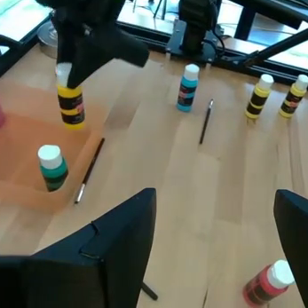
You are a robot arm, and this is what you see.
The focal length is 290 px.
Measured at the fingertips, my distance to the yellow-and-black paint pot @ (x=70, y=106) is 36.0 centimetres.
